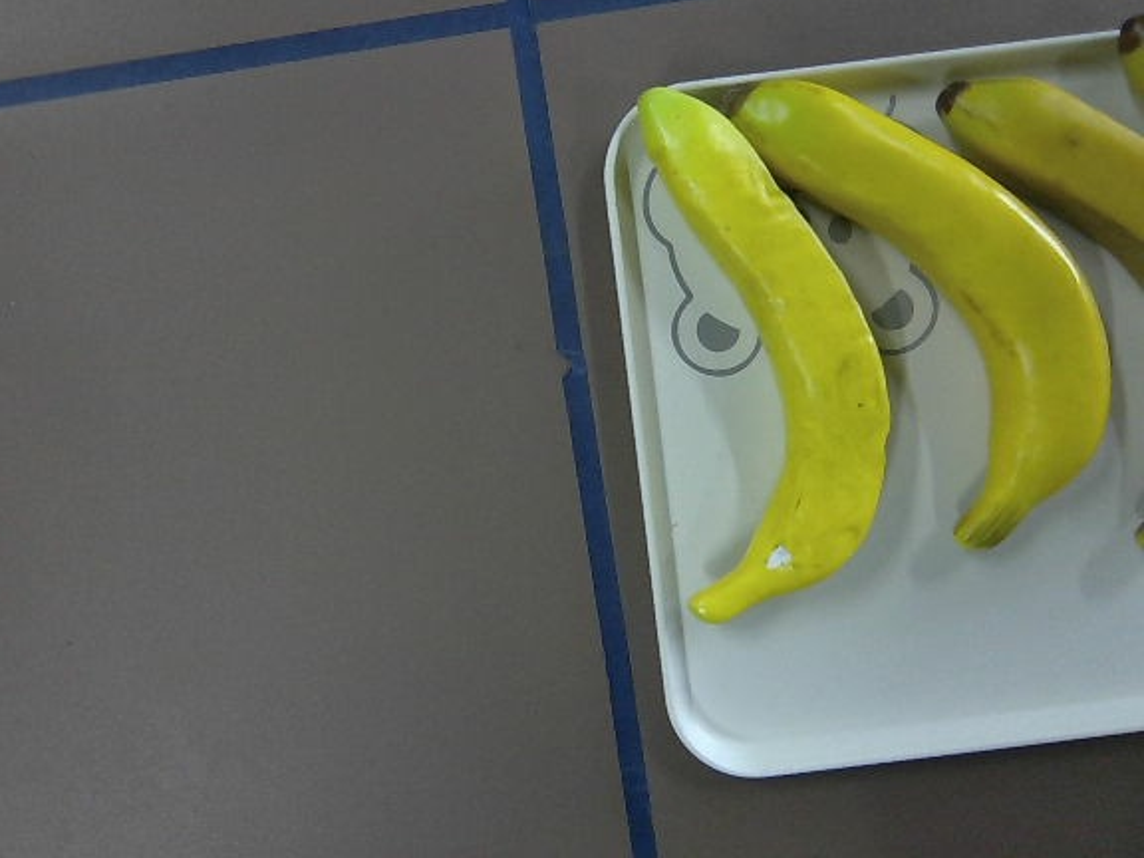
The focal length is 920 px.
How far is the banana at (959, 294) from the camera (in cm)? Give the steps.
True size ~ 15.8 cm
Endpoints: (855, 100), (1061, 485)
Size in pixels = sqrt((1061 - 855)**2 + (485 - 100)**2) = 437 px
Depth = focal length * true size / size in pixels = 920 * 15.8 / 437 = 33.3 cm
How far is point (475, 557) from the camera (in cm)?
36.6
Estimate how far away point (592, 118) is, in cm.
35.7
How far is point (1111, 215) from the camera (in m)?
0.32
